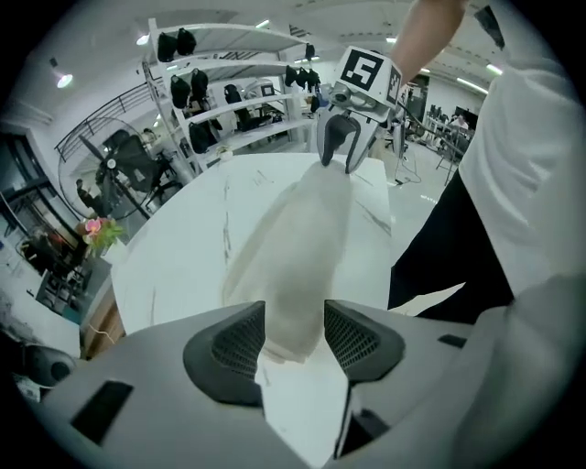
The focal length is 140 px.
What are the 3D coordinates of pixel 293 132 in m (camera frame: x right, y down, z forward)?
(-0.007, -1.878, 2.223)

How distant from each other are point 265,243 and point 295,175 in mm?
234

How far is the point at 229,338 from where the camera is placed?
0.06 metres

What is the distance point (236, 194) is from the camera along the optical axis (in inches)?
13.60

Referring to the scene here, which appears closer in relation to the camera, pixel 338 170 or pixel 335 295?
pixel 335 295

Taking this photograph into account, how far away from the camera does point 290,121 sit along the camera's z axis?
1.89 meters

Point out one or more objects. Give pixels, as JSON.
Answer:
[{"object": "towel", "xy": [298, 246]}]

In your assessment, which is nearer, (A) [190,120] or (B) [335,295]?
(B) [335,295]

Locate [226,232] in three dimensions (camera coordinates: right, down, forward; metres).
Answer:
(-0.133, -0.003, 0.259)

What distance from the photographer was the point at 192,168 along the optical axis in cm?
136.4

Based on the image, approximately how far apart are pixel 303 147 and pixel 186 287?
256.2 centimetres

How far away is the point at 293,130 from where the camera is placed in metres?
2.19

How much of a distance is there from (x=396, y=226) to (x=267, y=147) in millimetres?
2255

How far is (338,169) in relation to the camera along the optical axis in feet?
0.81

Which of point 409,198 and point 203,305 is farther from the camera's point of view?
point 409,198

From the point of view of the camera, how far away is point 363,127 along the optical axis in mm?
177

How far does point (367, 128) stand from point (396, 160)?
102.03 inches

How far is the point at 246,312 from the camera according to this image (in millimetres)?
87
